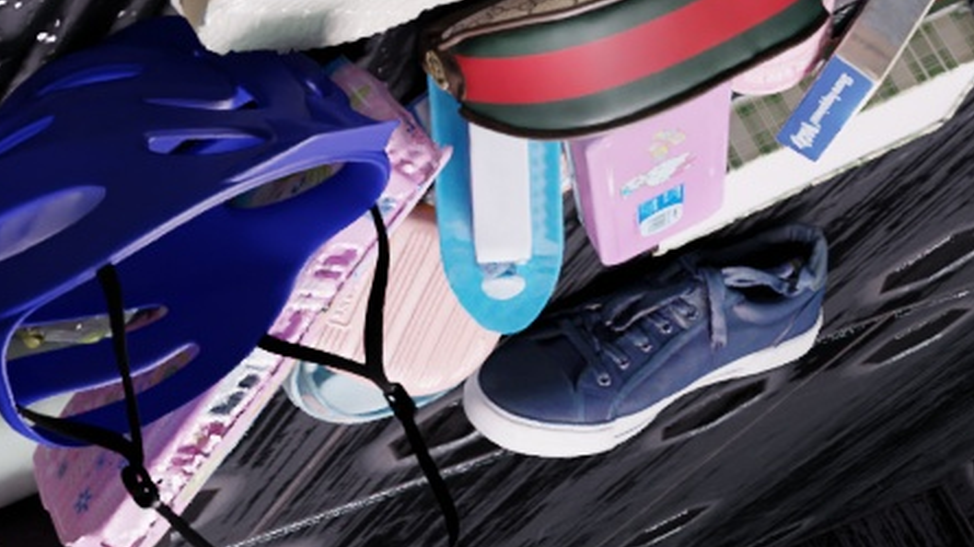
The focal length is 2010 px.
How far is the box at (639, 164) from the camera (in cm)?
96.1
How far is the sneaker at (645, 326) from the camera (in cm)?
134.4
